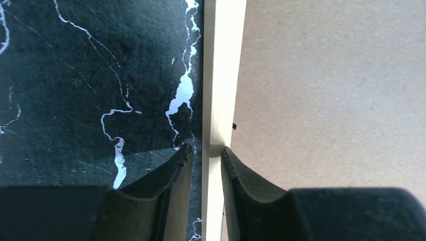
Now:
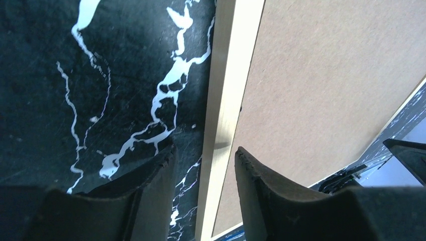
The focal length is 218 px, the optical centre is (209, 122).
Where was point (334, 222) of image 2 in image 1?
on the gripper
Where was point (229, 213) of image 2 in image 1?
out of view
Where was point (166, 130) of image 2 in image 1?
moved
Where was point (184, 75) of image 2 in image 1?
moved
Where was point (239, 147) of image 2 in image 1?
moved
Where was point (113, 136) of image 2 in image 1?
moved
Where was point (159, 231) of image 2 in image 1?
on the gripper
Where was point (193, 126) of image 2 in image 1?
moved
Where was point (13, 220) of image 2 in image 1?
on the gripper
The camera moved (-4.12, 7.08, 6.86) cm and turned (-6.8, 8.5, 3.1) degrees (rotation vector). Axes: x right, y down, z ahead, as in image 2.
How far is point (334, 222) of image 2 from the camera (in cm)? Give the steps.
Match in image 1: it moves with the camera, so can't triangulate
Depth ≈ 3.9 cm
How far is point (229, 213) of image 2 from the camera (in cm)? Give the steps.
Match in image 1: out of view, so can't triangulate
Depth ≈ 25.0 cm
